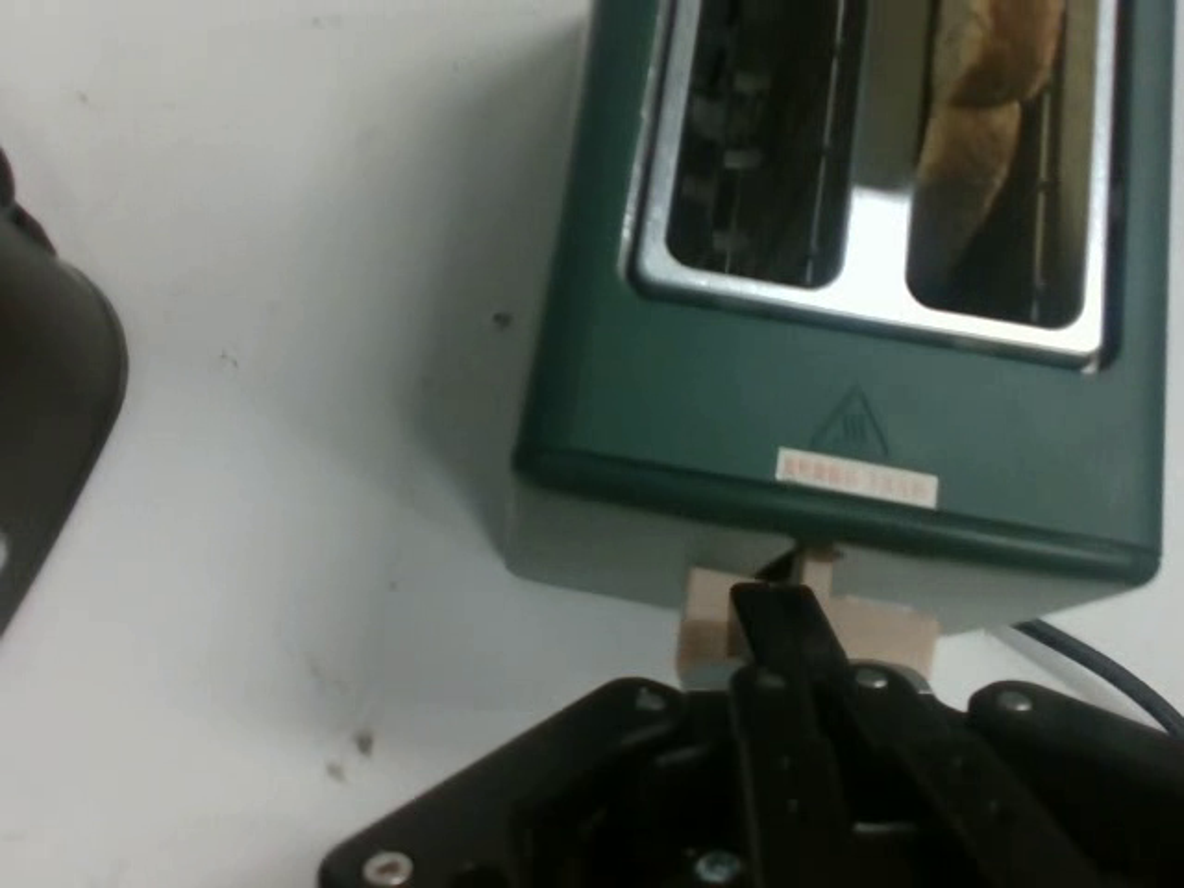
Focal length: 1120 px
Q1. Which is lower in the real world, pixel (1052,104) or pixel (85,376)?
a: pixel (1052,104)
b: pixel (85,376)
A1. b

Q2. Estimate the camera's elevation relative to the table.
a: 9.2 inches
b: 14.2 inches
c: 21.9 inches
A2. b

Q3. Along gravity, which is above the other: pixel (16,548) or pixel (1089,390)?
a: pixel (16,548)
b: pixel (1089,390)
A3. b

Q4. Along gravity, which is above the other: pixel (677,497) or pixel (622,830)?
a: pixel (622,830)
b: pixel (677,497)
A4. a

